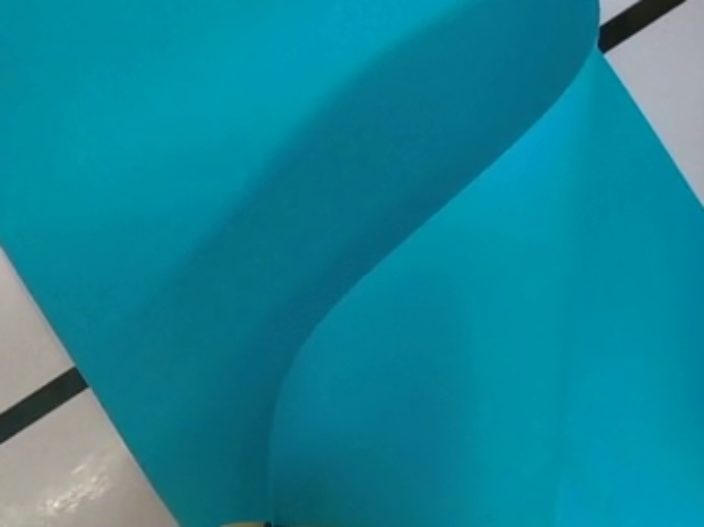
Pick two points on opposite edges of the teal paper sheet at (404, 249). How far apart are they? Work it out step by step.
True span ≈ 9.4 cm
Opposite edges: (118, 428), (634, 106)
Apparent span = √((634 - 118)² + (428 - 106)²) = 608 px
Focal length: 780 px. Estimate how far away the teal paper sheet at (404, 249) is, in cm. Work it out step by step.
Depth = focal length · true span / apparent span = 780 · 9.4 / 608 = 12.1 cm
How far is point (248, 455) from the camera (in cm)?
11.9
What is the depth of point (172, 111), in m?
0.12
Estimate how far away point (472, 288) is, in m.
0.12
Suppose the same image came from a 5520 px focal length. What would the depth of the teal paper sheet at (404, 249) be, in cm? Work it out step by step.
Depth = focal length · true span / apparent span = 5520 · 9.4 / 608 = 85.3 cm
